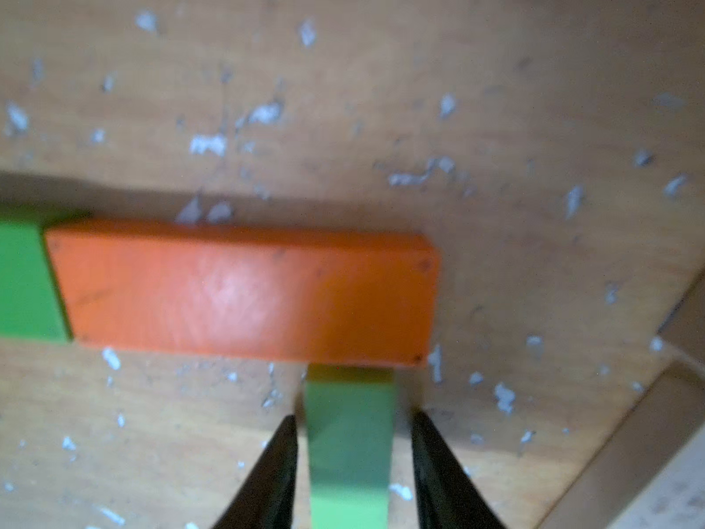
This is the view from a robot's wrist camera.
Relative to the camera, the surface at (x=479, y=486) sits at a depth of 4.1 inches.
In this image, the depth of the green block at (x=347, y=458) is roughly 3.4 inches.
From where the picture was taken, the orange block at (x=240, y=294) is about 2.7 inches away.
The depth of the surface at (x=395, y=120) is 2.7 inches.
The camera is separated from the surface at (x=495, y=440) by 3.9 inches.
From the orange block at (x=240, y=294) to the surface at (x=594, y=123) it is 3.5 inches.
